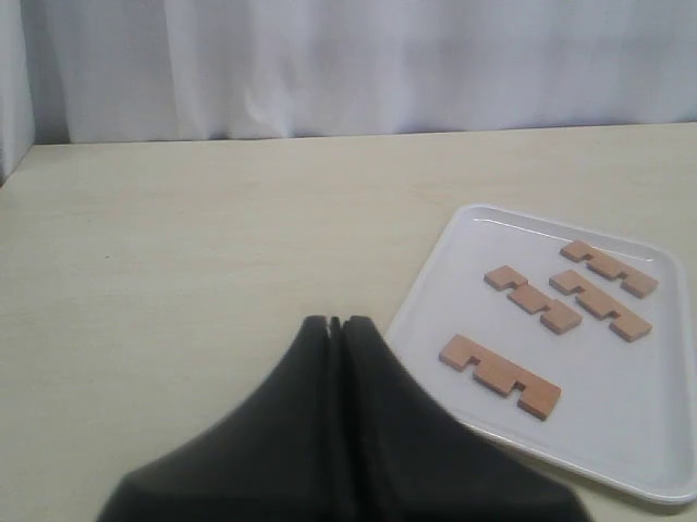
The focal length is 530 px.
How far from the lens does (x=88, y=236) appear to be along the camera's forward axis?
494 mm

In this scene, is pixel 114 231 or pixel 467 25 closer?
pixel 114 231

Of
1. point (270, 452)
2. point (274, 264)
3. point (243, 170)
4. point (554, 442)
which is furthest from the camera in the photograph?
point (243, 170)

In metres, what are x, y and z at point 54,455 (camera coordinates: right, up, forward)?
(-0.165, -0.124, 0.307)

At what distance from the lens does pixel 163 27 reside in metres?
0.592

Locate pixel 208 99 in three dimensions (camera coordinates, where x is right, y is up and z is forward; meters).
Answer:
(-0.165, 0.164, 0.642)

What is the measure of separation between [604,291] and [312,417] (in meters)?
0.396

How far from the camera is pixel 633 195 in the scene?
550mm

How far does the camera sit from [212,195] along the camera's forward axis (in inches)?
21.86

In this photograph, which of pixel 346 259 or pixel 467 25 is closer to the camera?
pixel 346 259

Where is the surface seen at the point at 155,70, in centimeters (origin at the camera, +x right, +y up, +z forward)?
(-21.9, 19.1, 61.8)

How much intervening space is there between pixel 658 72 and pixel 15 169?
766 mm

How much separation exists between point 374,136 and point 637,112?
0.341 metres

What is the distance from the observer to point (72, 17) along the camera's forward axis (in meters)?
0.589

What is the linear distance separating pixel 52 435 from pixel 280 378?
296 millimetres

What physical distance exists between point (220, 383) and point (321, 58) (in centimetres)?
41.4

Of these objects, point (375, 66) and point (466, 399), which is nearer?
point (466, 399)

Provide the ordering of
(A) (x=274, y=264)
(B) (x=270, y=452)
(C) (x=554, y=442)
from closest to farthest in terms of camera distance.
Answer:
(B) (x=270, y=452) < (C) (x=554, y=442) < (A) (x=274, y=264)

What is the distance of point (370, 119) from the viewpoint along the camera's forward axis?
2.214ft

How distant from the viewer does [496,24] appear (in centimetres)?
61.9

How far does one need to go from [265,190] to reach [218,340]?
22.1cm

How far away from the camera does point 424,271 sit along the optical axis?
436 mm

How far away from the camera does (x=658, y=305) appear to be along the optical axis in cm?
40.2
